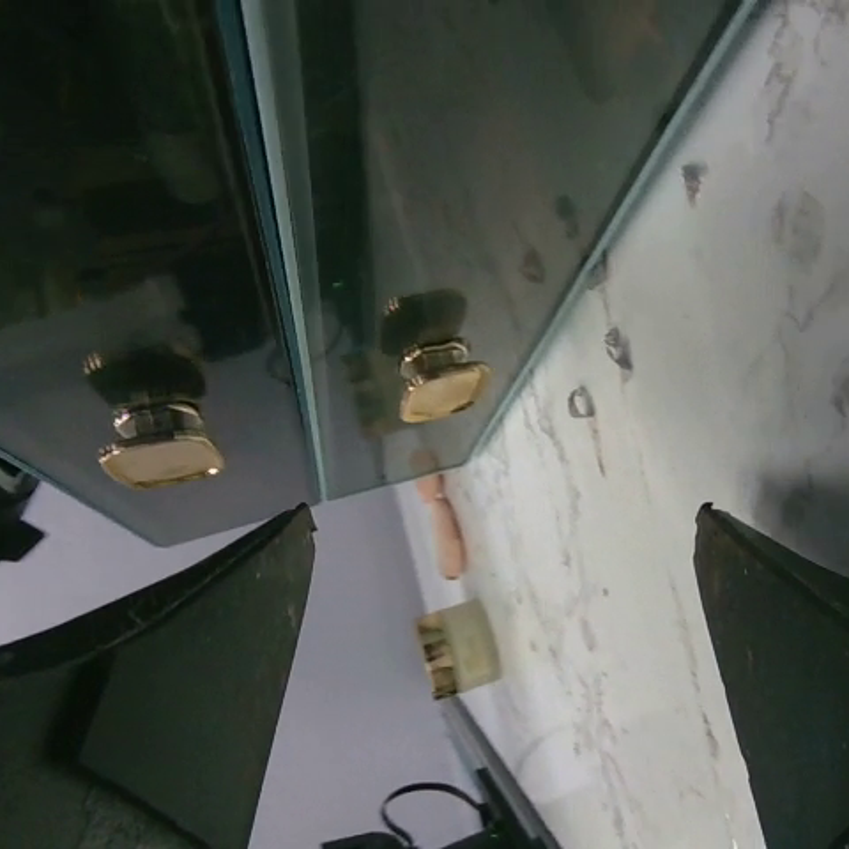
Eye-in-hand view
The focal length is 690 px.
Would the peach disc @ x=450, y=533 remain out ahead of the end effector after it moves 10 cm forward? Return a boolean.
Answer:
True
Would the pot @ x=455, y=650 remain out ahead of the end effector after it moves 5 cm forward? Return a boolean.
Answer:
True
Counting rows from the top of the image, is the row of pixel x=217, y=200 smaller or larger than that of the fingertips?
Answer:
Smaller
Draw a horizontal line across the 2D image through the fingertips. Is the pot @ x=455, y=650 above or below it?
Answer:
Below
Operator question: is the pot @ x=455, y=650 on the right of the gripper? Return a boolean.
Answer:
False
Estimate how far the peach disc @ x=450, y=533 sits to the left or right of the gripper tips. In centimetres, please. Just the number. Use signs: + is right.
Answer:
-4.0
